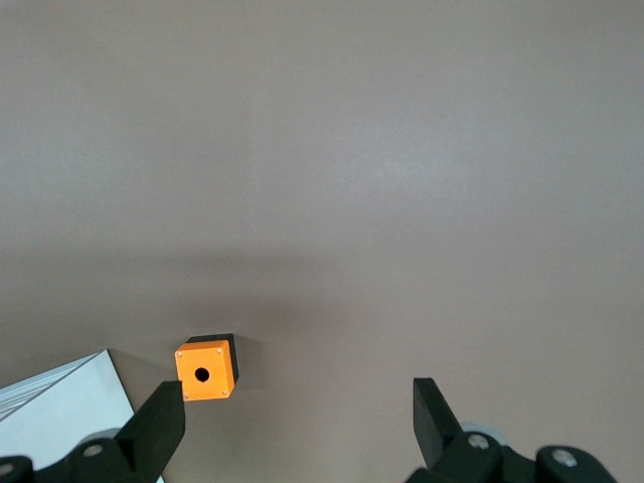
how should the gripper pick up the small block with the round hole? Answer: Close the fingers gently on two opposite sides of it and lift straight up.
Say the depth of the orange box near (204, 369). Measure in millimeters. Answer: approximately 576 mm
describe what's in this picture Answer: A gripper's two black fingers are over a plain greyish surface, with a small orange and black block and a white angular object near the lower left.
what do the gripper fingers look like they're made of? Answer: Black plastic, or possibly coated metal
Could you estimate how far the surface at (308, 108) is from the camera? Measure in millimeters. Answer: approximately 580 mm
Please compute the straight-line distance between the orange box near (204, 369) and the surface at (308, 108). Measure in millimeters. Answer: approximately 419 mm
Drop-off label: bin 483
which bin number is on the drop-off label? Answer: Bin 483
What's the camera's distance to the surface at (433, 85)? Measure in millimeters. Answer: approximately 571 mm
